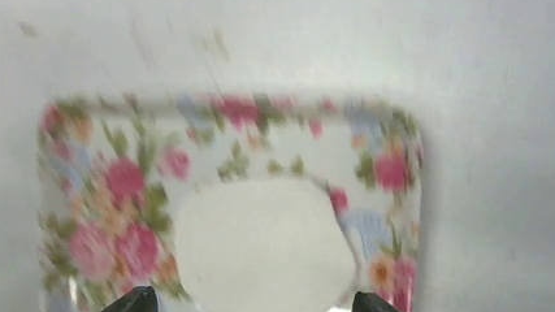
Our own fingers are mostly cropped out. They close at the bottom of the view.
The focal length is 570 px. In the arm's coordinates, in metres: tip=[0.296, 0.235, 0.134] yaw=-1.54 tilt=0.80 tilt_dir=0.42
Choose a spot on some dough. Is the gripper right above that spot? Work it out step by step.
Dough: at (265, 260)
Spot straight below the gripper: (358, 230)
Gap right in the picture ≈ -0.048 m
Gap up in the picture ≈ -0.018 m
Picture right, in the arm's axes = (cos(yaw), sin(yaw)) = (cos(-1.54), sin(-1.54)) = (0.031, -1.000)
Picture up, in the arm's axes = (-sin(yaw), cos(yaw)) = (1.000, 0.031)
Move = gap right * picture right + gap up * picture up = -0.048 * (0.031, -1.000) + (-0.018) * (1.000, 0.031) = (-0.019, 0.047) m
New position = tip + move = (0.296, 0.235) + (-0.019, 0.047) = (0.277, 0.282) m
Length of the move = sqrt((-0.019)^2 + 0.047^2) = 0.051 m
Lined up (within 0.02 m)? 0.051 >= 0.02, so no
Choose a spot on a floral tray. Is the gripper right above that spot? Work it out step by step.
Floral tray: at (128, 152)
Spot straight below the gripper: (358, 230)
Gap right in the picture ≈ -0.131 m
Gap up in the picture ≈ 0.037 m
Picture right, in the arm's axes = (cos(yaw), sin(yaw)) = (cos(-1.54), sin(-1.54)) = (0.031, -1.000)
Picture up, in the arm's axes = (-sin(yaw), cos(yaw)) = (1.000, 0.031)
Move = gap right * picture right + gap up * picture up = -0.131 * (0.031, -1.000) + 0.037 * (1.000, 0.031) = (0.033, 0.132) m
New position = tip + move = (0.296, 0.235) + (0.033, 0.132) = (0.329, 0.367) m
Length of the move = sqrt(0.033^2 + 0.132^2) = 0.136 m
Lined up (within 0.02 m)? 0.136 >= 0.02, so no
